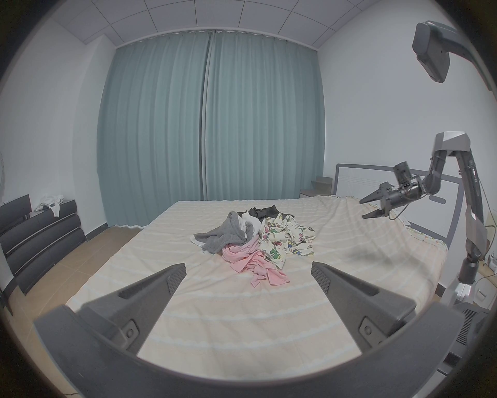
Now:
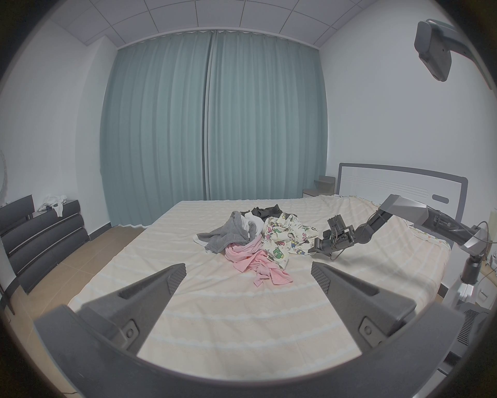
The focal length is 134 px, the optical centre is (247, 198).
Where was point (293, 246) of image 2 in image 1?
[289, 246]
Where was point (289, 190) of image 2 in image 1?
[286, 191]
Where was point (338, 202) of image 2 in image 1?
[335, 202]
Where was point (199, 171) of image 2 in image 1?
[197, 171]
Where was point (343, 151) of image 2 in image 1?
[340, 152]
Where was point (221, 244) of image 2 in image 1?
[218, 244]
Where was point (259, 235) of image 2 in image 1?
[256, 235]
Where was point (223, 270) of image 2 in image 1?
[220, 270]
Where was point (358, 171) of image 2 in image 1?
[355, 172]
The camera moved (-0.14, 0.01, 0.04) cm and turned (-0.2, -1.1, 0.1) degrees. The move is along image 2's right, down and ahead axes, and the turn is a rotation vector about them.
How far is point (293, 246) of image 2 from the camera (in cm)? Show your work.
In image 1: (289, 246)
Lens distortion: small
With the camera's turn undone = (289, 246) rotated by (0.2, 1.1, -0.1) degrees = (292, 246)
Parallax in x = 292 - 293 = -1 px, too small to triangulate
Depth ≈ 58.2 cm
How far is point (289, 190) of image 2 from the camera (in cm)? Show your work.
In image 1: (286, 191)
Lens distortion: small
With the camera's turn undone = (286, 191) rotated by (0.2, 1.1, -0.1) degrees = (289, 190)
Parallax in x = 289 - 289 = 0 px, too small to triangulate
Depth ≈ 181.6 cm
